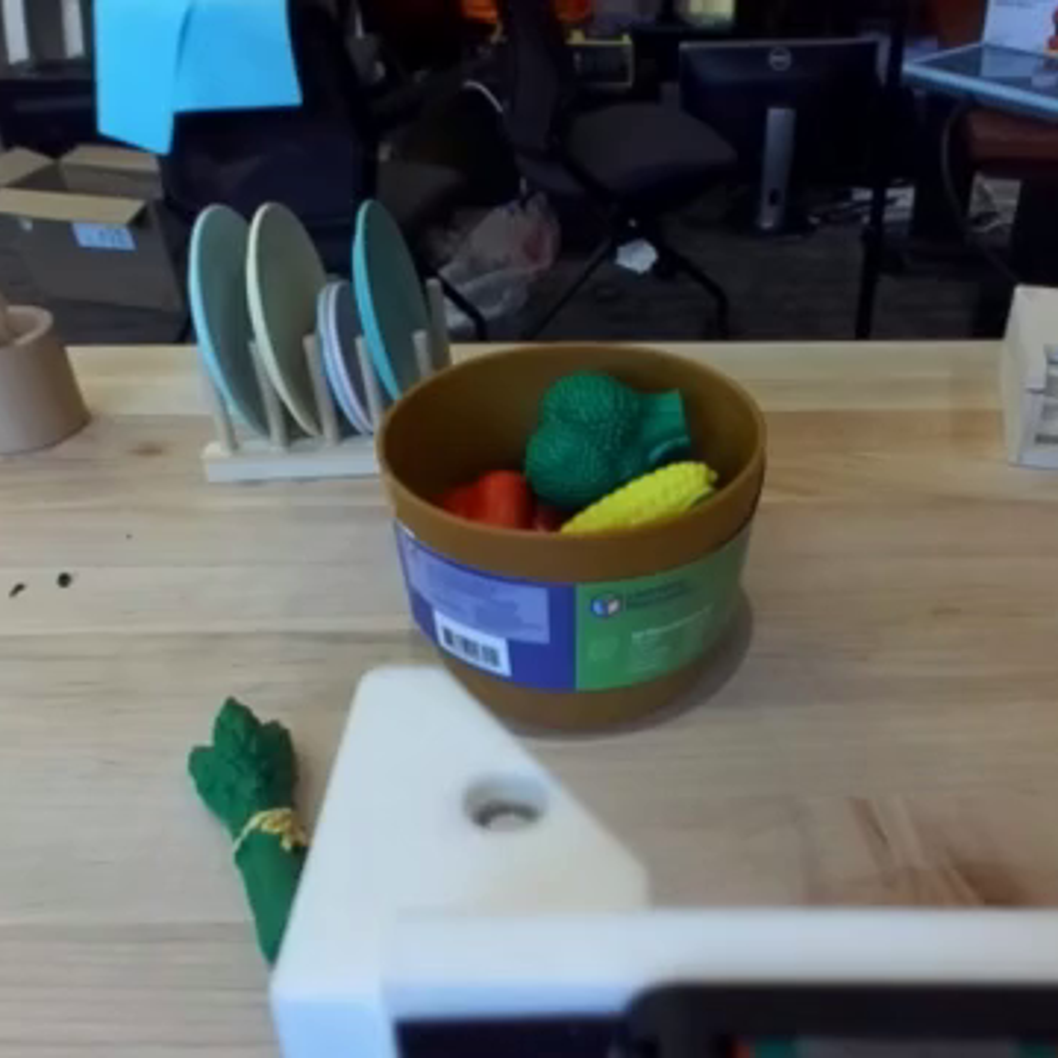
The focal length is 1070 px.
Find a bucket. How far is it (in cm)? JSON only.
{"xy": [574, 601], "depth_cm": 34.8}
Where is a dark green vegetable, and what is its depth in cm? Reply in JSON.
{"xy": [251, 809], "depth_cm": 34.4}
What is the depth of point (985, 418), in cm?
58.5
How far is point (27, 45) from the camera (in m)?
3.91
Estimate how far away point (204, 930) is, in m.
0.33
